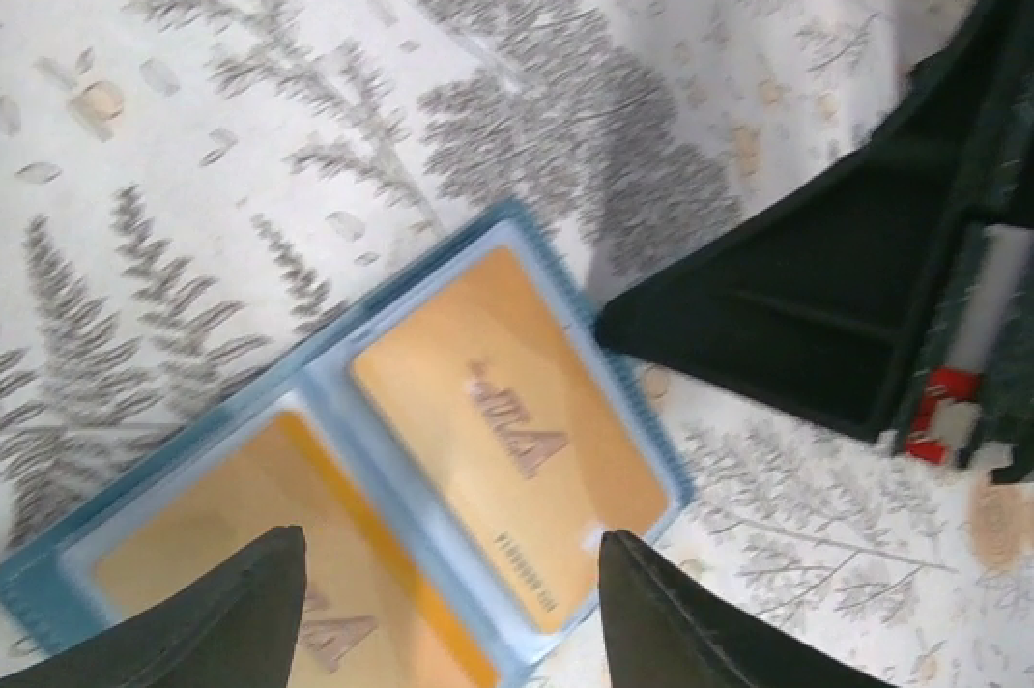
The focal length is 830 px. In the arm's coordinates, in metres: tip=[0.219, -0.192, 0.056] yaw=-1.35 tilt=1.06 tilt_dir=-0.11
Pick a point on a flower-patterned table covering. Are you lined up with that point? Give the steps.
Flower-patterned table covering: at (26, 188)
Going straight down, the gripper lands at: (355, 542)
Offset right in the image ≈ -0.070 m
Offset up in the image ≈ 0.071 m
Image right, in the arm's axes = (cos(yaw), sin(yaw)) = (cos(-1.35), sin(-1.35)) = (0.219, -0.976)
Image up, in the arm's axes = (-sin(yaw), cos(yaw)) = (0.976, 0.219)
Move = offset right * image right + offset up * image up = -0.070 * (0.219, -0.976) + 0.071 * (0.976, 0.219) = (0.054, 0.084) m
Target = tip + move = (0.219, -0.192) + (0.054, 0.084) = (0.273, -0.108) m
Distance to move = sqrt(0.054^2 + 0.084^2) = 0.100 m
Lined up (within 0.02 m)? 0.100 >= 0.02, so no
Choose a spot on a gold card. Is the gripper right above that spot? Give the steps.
Gold card: at (476, 381)
Going straight down, the gripper lands at: (355, 542)
Offset right in the image ≈ 0.030 m
Offset up in the image ≈ 0.039 m
Image right, in the arm's axes = (cos(yaw), sin(yaw)) = (cos(-1.35), sin(-1.35)) = (0.219, -0.976)
Image up, in the arm's axes = (-sin(yaw), cos(yaw)) = (0.976, 0.219)
Move = offset right * image right + offset up * image up = 0.030 * (0.219, -0.976) + 0.039 * (0.976, 0.219) = (0.045, -0.021) m
Target = tip + move = (0.219, -0.192) + (0.045, -0.021) = (0.264, -0.213) m
Distance to move = sqrt(0.045^2 + (-0.021)^2) = 0.050 m
Lined up (within 0.02 m)? 0.050 >= 0.02, so no
